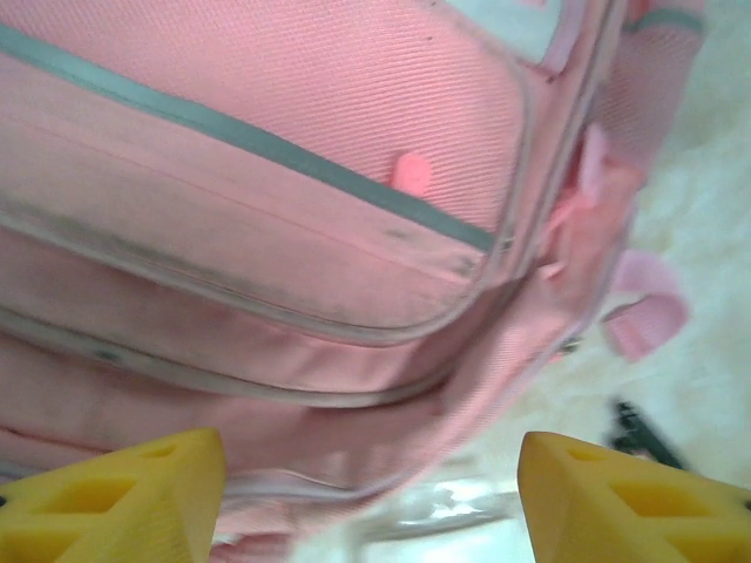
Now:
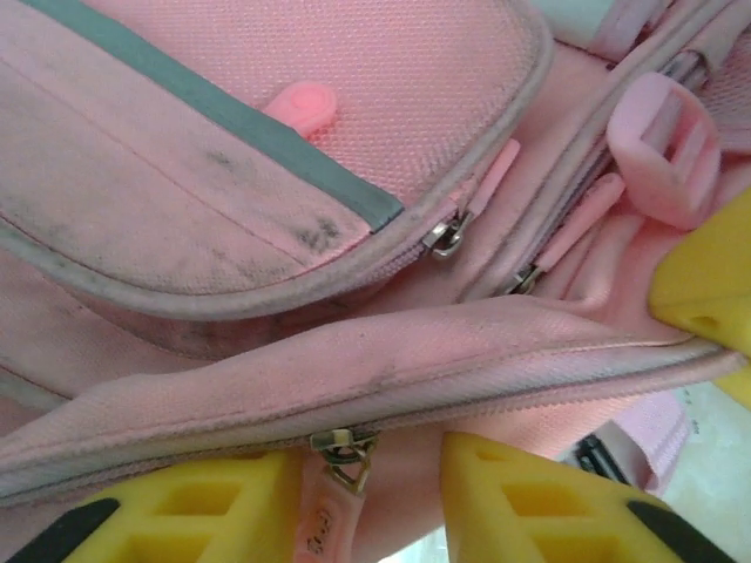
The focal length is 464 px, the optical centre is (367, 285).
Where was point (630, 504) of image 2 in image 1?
on the gripper
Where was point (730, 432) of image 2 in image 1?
[721, 370]
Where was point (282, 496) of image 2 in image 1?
on the gripper
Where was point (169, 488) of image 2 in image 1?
on the gripper
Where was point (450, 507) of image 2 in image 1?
on the gripper
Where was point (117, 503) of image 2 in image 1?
on the gripper
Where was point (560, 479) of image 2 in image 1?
on the gripper
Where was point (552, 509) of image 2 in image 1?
on the gripper
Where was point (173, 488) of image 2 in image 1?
on the gripper
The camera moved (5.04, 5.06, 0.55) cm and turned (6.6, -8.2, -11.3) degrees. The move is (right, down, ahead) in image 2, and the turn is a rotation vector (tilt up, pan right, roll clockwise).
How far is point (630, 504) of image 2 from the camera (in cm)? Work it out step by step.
Match in image 1: it moves with the camera, so can't triangulate
Depth ≈ 6.3 cm
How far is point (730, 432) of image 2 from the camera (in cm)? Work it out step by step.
Match in image 1: (721, 370)
Lens distortion: small
With the camera's turn undone = (721, 370) rotated by (-6.6, 8.2, 11.3) degrees = (823, 530)
Parallax in y = 530 - 432 = 98 px
Pixels from centre = 530 - 285 = 245 px
Depth = (focal length * move down - pixels from centre * move ahead) / parallax = (464 * 5.06 - 245 * 0.55) / 98 = (2347.84 - 134.75) / 98 = 2213.09 / 98 = 22.6 cm
